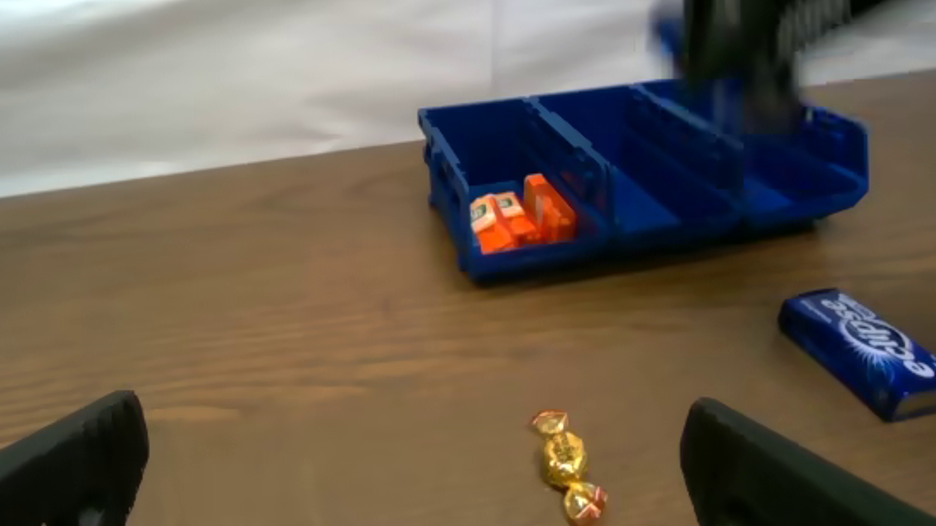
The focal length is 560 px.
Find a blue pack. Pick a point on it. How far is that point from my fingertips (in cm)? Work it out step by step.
Where the fingertips would meet: pixel (403, 431), depth ≈ 9.6 cm
Blue pack: pixel (869, 351), depth ≈ 28.6 cm
Ahead = object depth - fingertip depth = 28.6 - 9.6 = 19.0 cm
Right of the fingertips ≈ 24.3 cm
Down from the fingertips ≈ 3.0 cm
Straight-line distance = √(ahead² + right² + down²) = √(19.0² + 24.3² + 3.0²) = 31.0 cm
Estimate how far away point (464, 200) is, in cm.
36.9
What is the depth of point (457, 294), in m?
0.395
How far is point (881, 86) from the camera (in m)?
0.663
